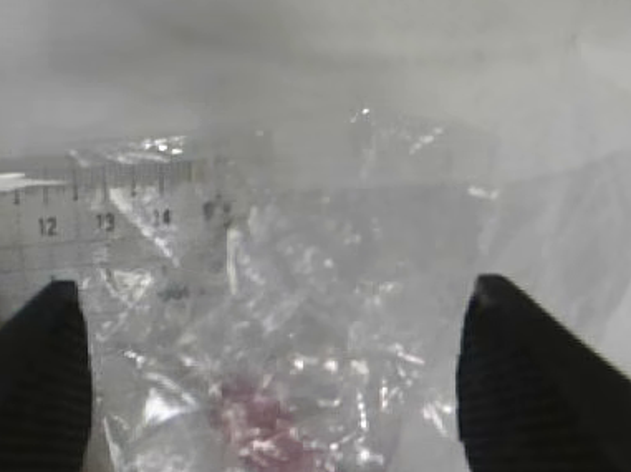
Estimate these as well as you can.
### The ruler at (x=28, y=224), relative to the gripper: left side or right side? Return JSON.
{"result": "left"}

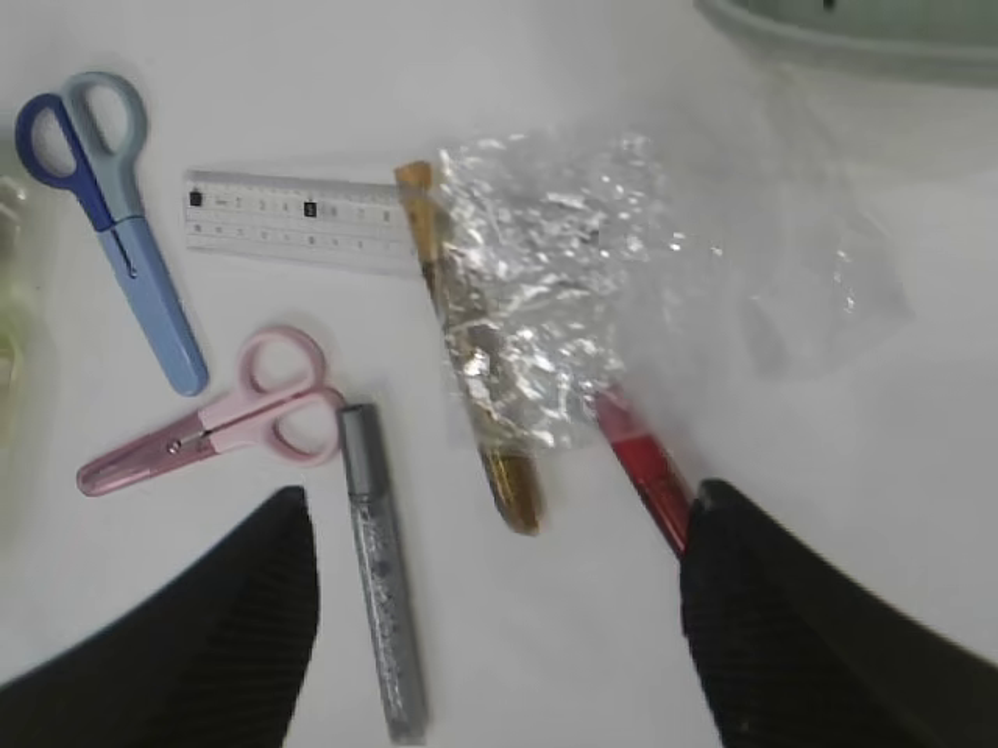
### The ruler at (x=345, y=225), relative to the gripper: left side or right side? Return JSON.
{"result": "left"}

